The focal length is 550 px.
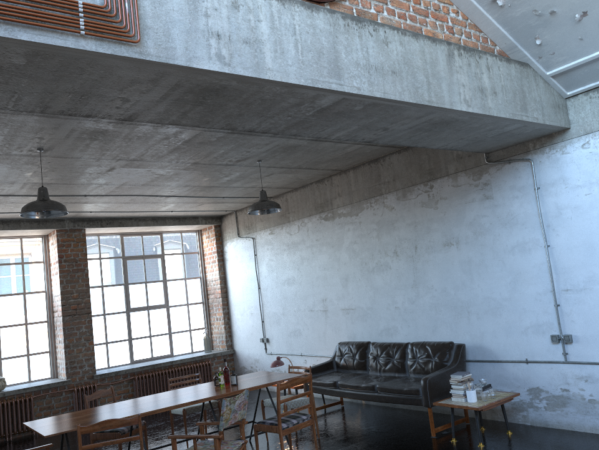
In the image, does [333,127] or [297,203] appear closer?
[333,127]

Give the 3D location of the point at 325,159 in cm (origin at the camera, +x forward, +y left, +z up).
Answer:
(845, -40, 100)

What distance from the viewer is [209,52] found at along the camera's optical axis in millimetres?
3559

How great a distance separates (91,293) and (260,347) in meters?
3.76

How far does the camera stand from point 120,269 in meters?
12.2

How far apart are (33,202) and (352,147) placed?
420cm

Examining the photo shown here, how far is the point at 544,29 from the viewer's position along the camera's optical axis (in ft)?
18.1

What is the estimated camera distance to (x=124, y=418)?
569cm

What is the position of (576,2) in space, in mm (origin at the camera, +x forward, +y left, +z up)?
(5150, -2579, 2074)

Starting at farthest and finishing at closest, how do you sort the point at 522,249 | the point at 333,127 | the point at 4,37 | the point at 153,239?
the point at 153,239, the point at 522,249, the point at 333,127, the point at 4,37

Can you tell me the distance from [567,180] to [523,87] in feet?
4.22

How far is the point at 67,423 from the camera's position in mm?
5737

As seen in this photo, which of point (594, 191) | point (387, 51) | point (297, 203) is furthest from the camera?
point (297, 203)

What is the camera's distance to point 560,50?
18.8ft

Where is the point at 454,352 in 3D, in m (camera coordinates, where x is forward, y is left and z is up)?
(7.36, -2.06, -1.70)

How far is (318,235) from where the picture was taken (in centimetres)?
1002

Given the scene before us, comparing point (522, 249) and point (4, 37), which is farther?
point (522, 249)

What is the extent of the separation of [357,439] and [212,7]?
218 inches

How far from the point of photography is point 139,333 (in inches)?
480

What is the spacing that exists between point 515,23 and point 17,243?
982 cm

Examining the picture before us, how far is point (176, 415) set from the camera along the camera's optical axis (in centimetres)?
999

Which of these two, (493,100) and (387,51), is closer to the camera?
(387,51)

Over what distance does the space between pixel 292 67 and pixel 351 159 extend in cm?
478
